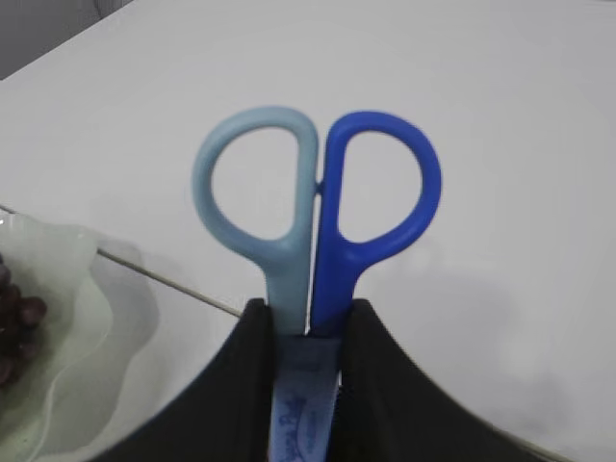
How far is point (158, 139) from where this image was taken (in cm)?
49.6

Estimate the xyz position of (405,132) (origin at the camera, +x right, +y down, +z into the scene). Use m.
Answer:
(0.020, -0.017, 0.097)

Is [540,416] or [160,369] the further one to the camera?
[160,369]

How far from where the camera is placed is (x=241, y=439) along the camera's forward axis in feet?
0.22

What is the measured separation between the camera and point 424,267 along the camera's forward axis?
13.46 inches

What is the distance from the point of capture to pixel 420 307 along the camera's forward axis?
32.0 centimetres

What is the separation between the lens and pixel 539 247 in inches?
13.41

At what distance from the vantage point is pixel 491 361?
0.945 ft

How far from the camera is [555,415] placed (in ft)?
0.86

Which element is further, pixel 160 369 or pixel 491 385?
pixel 160 369

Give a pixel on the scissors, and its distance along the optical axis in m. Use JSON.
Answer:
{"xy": [290, 269], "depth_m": 0.106}

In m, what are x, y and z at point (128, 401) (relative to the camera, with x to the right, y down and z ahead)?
(-0.115, 0.120, 0.302)

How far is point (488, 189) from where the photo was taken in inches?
15.21

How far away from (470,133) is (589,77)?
0.15 meters

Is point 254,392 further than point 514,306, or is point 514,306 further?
point 514,306

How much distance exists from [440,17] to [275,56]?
212 mm

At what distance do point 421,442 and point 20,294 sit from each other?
1.133 ft

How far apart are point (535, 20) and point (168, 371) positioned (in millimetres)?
547
